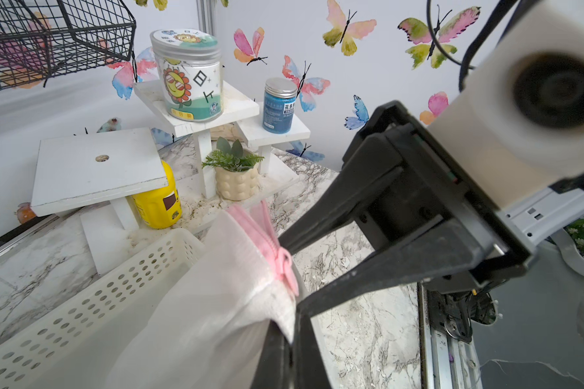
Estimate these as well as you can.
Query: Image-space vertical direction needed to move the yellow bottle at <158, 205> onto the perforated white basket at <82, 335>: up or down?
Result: down
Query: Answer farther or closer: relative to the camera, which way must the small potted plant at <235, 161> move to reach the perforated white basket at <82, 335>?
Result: closer
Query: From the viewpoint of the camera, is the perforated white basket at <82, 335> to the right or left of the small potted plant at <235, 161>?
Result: left
